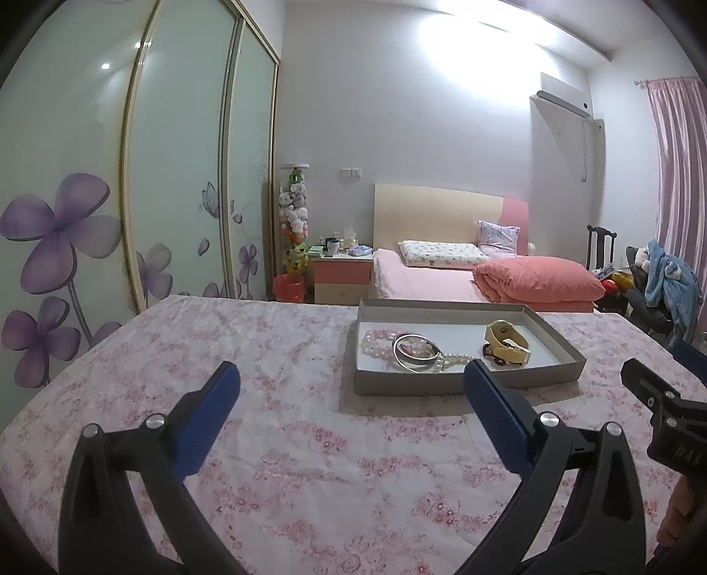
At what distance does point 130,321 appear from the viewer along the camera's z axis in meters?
0.389

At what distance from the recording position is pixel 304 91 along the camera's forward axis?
189.4 centimetres

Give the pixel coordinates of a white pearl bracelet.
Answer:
(455, 361)

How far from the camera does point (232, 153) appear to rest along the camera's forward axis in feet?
4.545

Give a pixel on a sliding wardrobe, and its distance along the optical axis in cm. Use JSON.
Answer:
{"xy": [133, 177], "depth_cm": 66.7}

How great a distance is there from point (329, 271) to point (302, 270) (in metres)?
0.261

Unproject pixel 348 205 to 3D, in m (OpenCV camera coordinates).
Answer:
(-0.034, -0.701, 2.221)

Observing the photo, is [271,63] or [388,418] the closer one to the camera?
[388,418]

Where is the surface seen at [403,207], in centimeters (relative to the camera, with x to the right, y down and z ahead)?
(41.9, -66.8, 215.1)

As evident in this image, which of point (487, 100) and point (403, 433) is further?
point (487, 100)

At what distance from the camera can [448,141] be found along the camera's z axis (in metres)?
2.007

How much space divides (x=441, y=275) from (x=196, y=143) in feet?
5.339

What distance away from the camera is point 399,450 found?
0.690 ft

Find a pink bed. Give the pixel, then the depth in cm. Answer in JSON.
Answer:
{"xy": [442, 279], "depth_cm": 164.0}

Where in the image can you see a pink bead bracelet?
(376,339)

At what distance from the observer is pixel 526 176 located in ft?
6.735

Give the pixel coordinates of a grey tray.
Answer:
(464, 385)

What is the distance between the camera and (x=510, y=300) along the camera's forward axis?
1.170m

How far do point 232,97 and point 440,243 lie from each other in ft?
6.113

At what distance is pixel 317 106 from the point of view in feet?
6.379

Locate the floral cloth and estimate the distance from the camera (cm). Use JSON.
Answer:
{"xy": [287, 420], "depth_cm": 24.1}

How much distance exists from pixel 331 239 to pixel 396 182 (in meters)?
0.733

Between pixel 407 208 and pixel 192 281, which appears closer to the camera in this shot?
pixel 192 281
